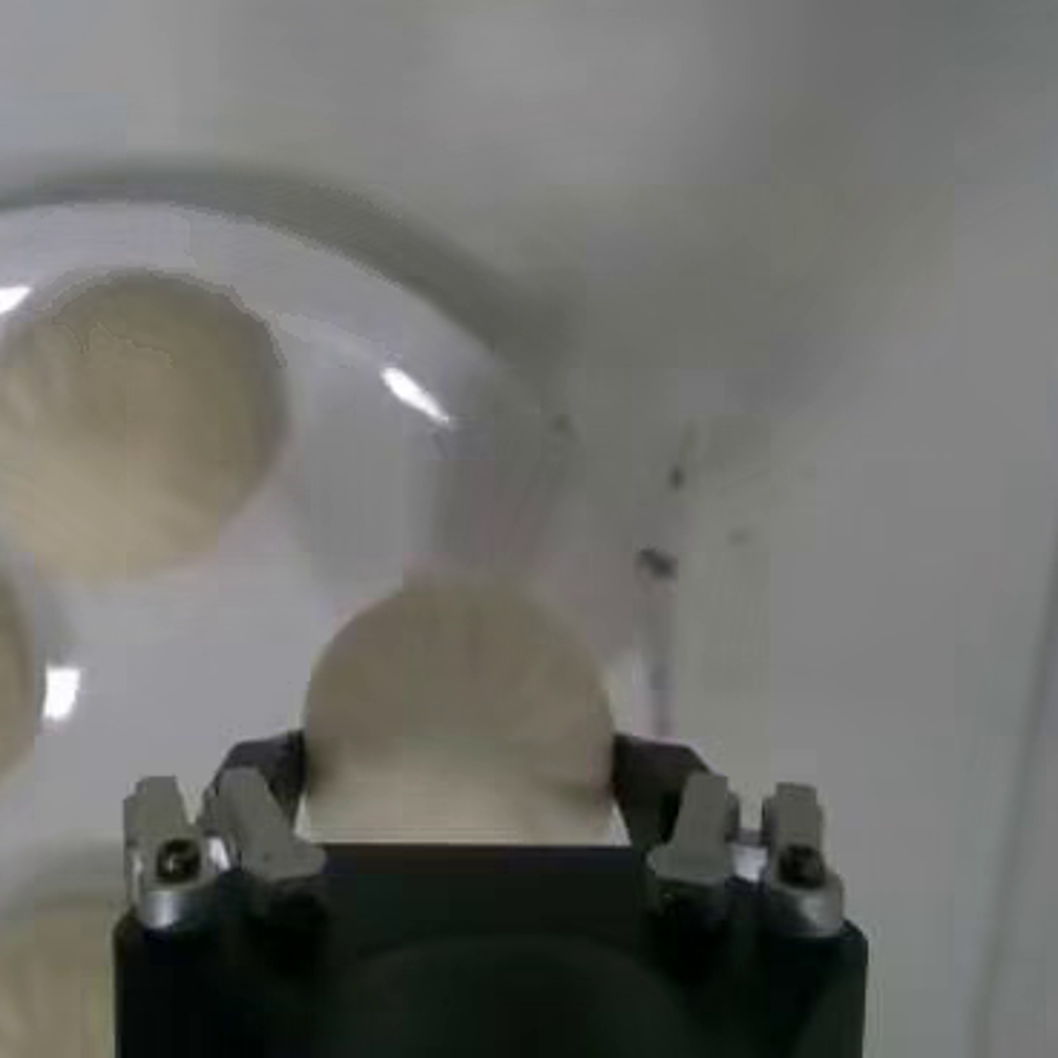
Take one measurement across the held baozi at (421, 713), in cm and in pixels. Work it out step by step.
Actual size: about 7.3 cm
Edges: (306, 713), (610, 713)
Size in the image = 610 - 306 = 304 px
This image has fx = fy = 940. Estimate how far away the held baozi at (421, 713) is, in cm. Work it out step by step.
Distance = focal length * actual size / size in the image = 940 * 7.3 / 304 = 22.6 cm
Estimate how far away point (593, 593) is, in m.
0.338
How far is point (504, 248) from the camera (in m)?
0.329
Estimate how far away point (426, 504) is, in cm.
31.9
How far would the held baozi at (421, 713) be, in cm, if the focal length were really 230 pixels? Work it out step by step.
Distance = focal length * actual size / size in the image = 230 * 7.3 / 304 = 5.5 cm
